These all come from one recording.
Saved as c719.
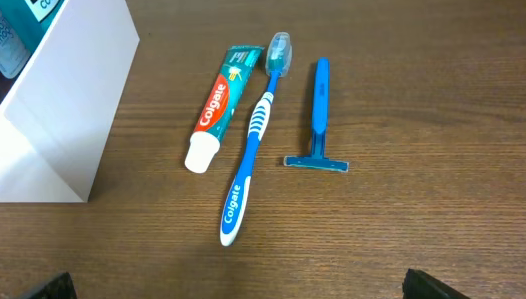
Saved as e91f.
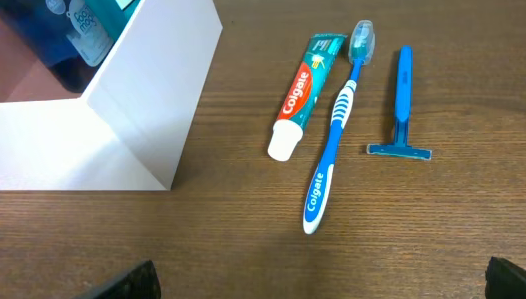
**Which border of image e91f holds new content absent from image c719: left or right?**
Left

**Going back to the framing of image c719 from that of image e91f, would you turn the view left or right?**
Right

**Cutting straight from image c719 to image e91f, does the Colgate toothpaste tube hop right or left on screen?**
Right

